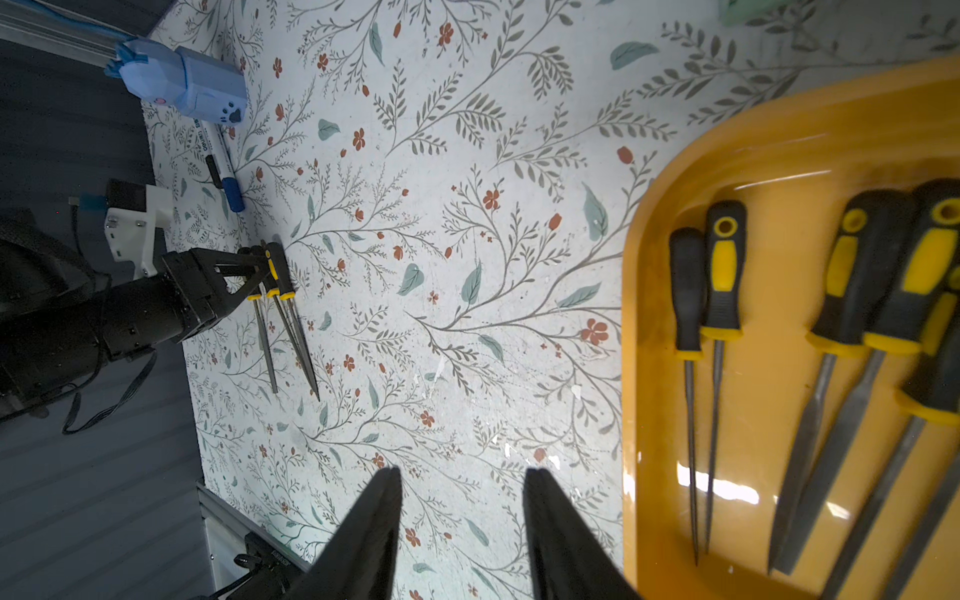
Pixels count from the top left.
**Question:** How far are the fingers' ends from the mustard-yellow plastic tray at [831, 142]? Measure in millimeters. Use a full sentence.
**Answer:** Right now, the mustard-yellow plastic tray at [831, 142] is 184 mm from the gripper tips.

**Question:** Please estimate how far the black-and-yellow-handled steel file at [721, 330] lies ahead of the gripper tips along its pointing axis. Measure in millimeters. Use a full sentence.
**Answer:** Measured along the approach axis, the fingertips are short of the black-and-yellow-handled steel file at [721, 330] by 77 mm.

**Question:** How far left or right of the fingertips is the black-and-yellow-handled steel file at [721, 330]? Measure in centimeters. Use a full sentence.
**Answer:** With respect to the gripper tips, the lateral displacement of the black-and-yellow-handled steel file at [721, 330] is 12.4 cm right.

